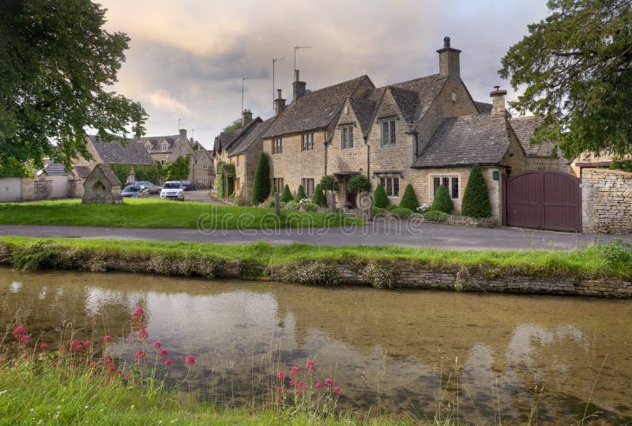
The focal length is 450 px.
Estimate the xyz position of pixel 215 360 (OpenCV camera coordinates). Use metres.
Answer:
(-1.79, 2.61, 7.94)

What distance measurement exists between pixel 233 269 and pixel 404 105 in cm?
2217

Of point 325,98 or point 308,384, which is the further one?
point 325,98

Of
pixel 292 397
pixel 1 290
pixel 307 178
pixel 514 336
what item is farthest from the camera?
pixel 307 178

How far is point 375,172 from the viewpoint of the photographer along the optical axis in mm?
33375

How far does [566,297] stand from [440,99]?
23.0 meters

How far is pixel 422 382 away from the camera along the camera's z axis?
7.16m

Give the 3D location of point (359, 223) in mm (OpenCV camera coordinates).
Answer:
(2465, 577, 25141)

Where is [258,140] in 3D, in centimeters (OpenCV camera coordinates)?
(-613, -778, 4788)

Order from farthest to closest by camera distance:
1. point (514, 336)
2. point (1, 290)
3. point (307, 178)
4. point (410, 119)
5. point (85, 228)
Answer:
point (307, 178) > point (410, 119) > point (85, 228) > point (1, 290) > point (514, 336)

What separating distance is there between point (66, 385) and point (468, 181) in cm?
2419

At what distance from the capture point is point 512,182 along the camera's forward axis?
25.0 meters

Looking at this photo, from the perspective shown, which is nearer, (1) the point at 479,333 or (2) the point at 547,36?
(1) the point at 479,333

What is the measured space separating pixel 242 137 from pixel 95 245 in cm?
4456

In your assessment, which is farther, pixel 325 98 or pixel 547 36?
pixel 325 98

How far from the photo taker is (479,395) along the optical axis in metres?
6.73

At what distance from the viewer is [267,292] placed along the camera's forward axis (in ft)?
42.2

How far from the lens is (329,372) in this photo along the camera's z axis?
7.47 metres

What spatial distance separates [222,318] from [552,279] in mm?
9006

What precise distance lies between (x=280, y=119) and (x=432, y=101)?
61.1ft

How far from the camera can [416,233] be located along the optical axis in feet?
69.2

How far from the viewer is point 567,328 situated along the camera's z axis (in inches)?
385

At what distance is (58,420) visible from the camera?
414 cm
